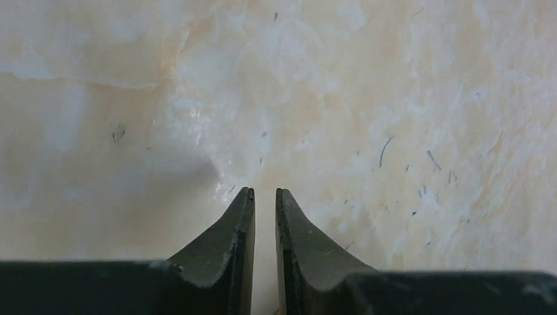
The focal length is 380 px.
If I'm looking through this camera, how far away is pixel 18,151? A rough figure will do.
~5 inches
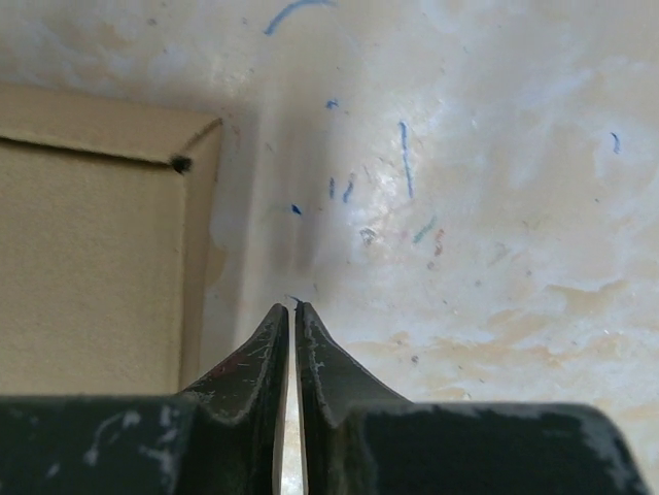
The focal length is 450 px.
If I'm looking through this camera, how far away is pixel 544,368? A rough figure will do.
~7 inches
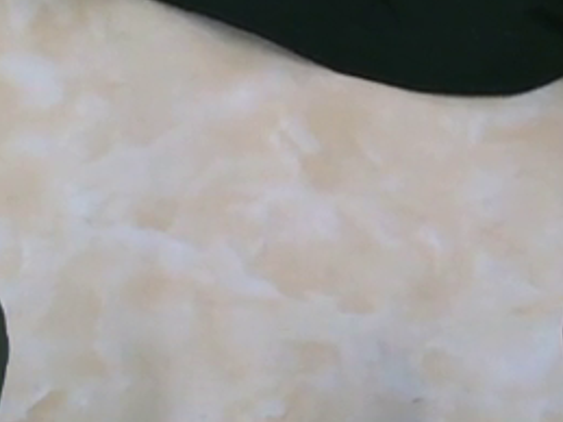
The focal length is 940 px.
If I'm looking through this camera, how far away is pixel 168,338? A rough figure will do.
~9 inches
